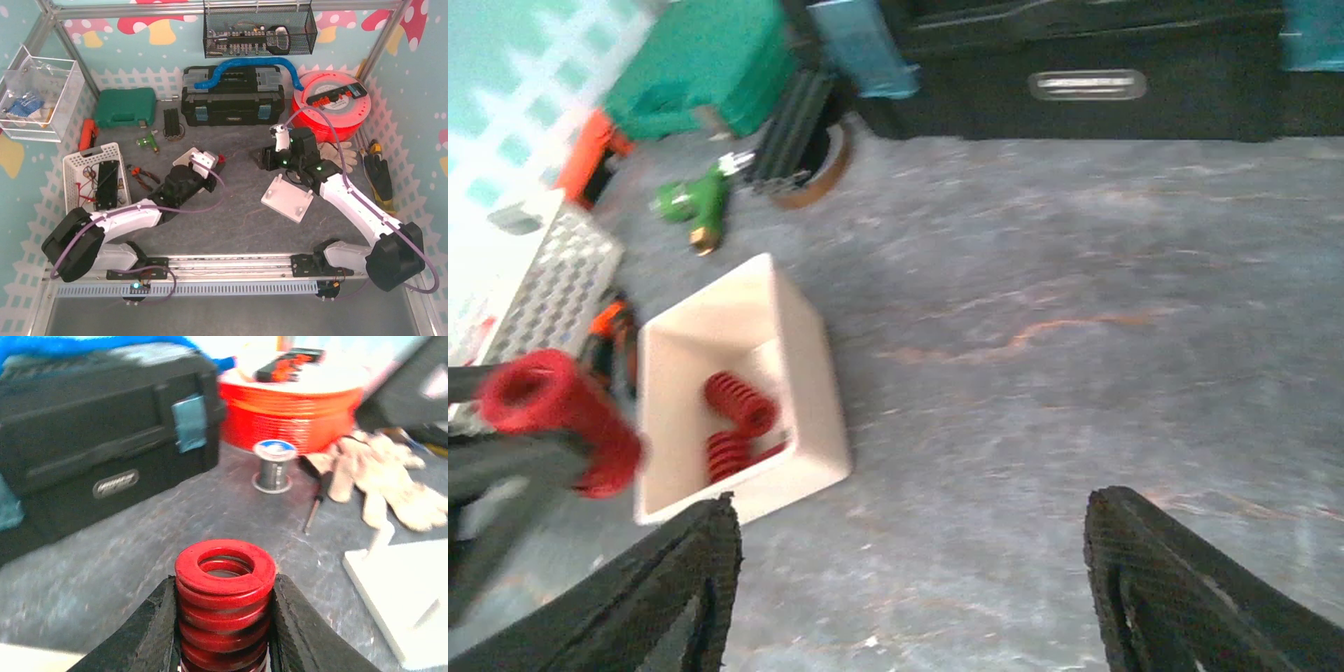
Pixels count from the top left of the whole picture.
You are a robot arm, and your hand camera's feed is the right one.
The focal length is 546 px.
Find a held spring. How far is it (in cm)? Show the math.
Pixel: (562, 412)
Opposite edges: (498, 368), (636, 469)
Size in pixels = sqrt((636 - 498)**2 + (469 - 368)**2) = 171 px
Actual size ~ 5.5 cm
Distance = focal length * actual size / size in pixels = 546 * 5.5 / 171 = 17.6 cm
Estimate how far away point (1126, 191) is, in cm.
33.2
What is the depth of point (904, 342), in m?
0.36
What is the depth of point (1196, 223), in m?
0.30
